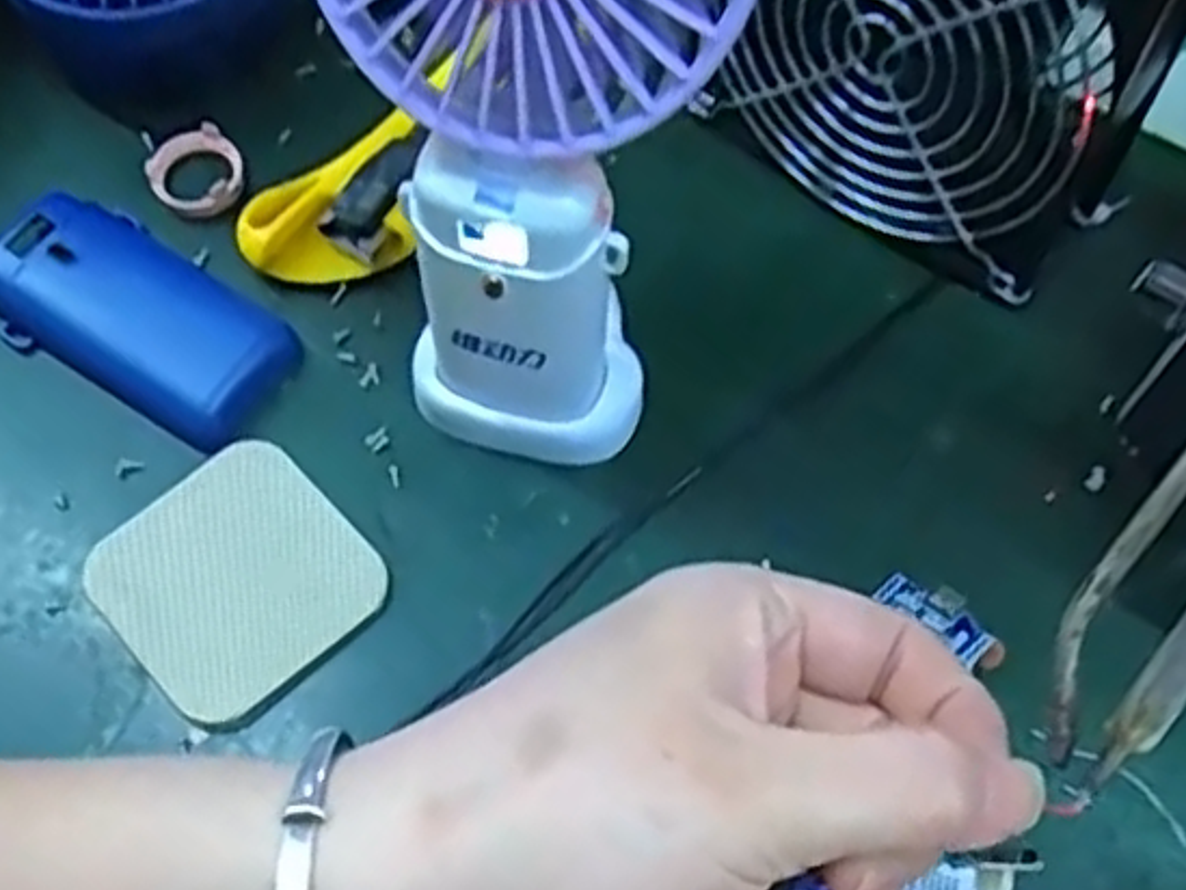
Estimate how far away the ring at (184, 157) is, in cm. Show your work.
Edge pixels: (157, 199), (238, 148)
True span: about 2.9 cm
Span in the image = sqrt((238 - 157)^2 + (199 - 148)^2) = 96 px
Focal length: about 1240 px
Distance = focal length * true span / span in the image = 1240 * 2.9 / 96 = 37.5 cm
